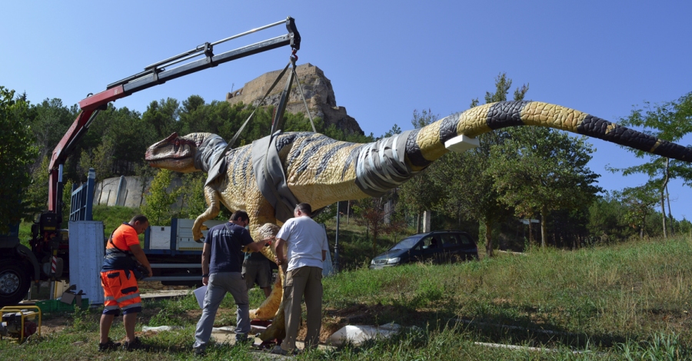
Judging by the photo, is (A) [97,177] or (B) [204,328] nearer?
(B) [204,328]

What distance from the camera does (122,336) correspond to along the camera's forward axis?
5.85m

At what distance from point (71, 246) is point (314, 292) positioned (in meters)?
6.64

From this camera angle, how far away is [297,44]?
22.0 ft

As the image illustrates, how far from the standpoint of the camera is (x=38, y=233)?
10227 mm

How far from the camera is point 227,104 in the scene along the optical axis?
4166 cm

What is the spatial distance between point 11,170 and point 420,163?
933 cm

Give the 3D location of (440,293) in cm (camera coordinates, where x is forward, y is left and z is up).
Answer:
(719, -135, -161)

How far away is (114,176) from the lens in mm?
36156

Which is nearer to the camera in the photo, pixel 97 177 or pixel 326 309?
pixel 326 309

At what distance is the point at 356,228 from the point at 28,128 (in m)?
21.5

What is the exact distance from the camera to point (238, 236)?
505 centimetres

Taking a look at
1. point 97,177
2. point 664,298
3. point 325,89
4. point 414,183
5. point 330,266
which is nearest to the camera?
point 664,298

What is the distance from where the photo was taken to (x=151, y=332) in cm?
602

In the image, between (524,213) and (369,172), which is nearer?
(369,172)

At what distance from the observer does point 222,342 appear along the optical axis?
521 centimetres

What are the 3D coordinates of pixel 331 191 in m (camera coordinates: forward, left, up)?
(5.45, 0.15, -0.12)

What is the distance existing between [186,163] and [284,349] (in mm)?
3711

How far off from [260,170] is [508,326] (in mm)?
3245

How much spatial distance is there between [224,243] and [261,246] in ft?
1.29

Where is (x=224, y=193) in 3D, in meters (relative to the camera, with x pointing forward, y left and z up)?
(6.60, 1.59, -0.18)

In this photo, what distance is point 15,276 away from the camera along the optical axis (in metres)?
9.20

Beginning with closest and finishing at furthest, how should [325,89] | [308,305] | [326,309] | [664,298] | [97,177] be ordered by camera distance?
[308,305] → [664,298] → [326,309] → [97,177] → [325,89]
